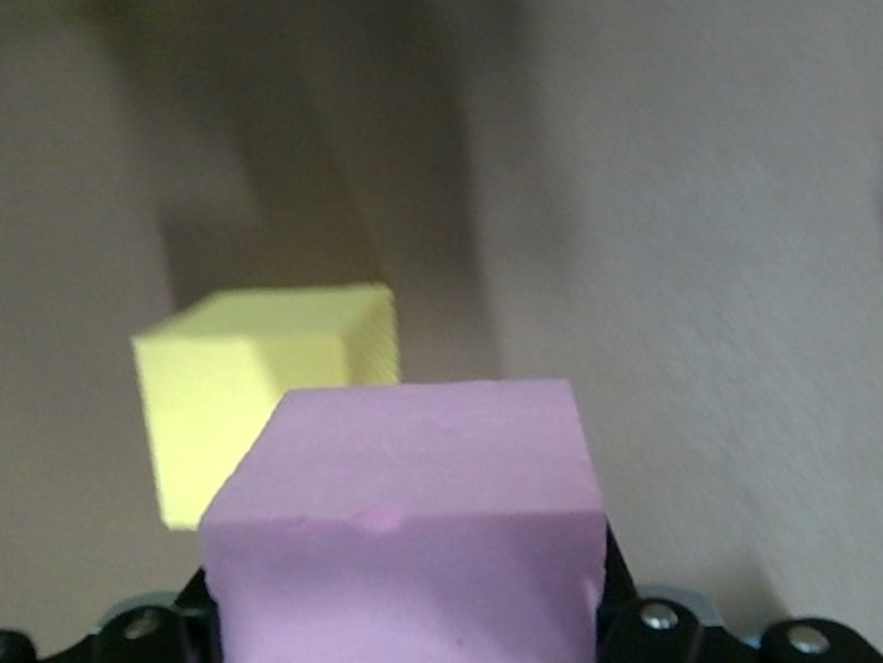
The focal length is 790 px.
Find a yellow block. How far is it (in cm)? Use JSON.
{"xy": [214, 367], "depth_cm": 22.3}
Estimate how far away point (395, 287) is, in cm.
27.6
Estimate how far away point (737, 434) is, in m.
0.270
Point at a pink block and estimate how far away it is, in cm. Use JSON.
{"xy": [403, 539], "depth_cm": 11.7}
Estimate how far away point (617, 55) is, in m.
0.252
